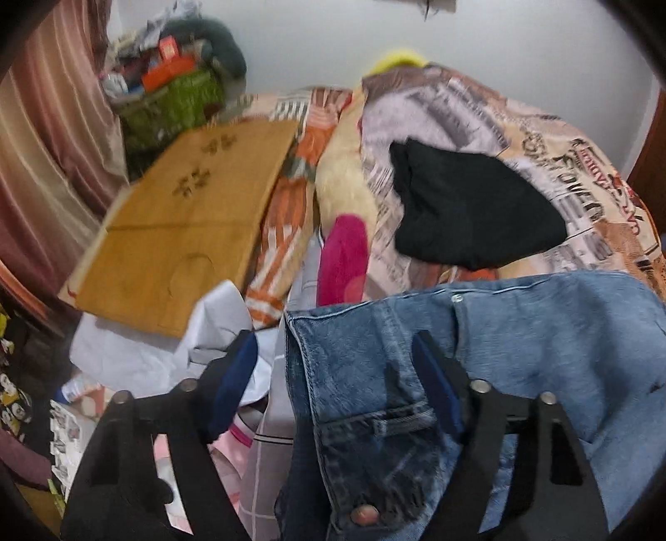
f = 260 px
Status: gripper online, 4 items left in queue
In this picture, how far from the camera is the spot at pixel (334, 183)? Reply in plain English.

The z-distance from the camera to the spot at pixel (334, 183) is 31.5 cm.

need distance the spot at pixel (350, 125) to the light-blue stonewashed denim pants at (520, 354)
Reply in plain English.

The distance separating the spot at pixel (350, 125) and the light-blue stonewashed denim pants at (520, 354) is roughly 49.0 cm.

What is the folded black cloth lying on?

A patterned blanket with printed lettering

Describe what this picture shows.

A two-fingered gripper is held over a cluttered bed with blue denim clothing, a folded black cloth, a wooden board and patterned fabrics.

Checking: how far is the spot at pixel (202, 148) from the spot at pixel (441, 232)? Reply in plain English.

The spot at pixel (202, 148) and the spot at pixel (441, 232) sit about 50.2 cm from each other.

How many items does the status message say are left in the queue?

4 items

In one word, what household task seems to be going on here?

Folding

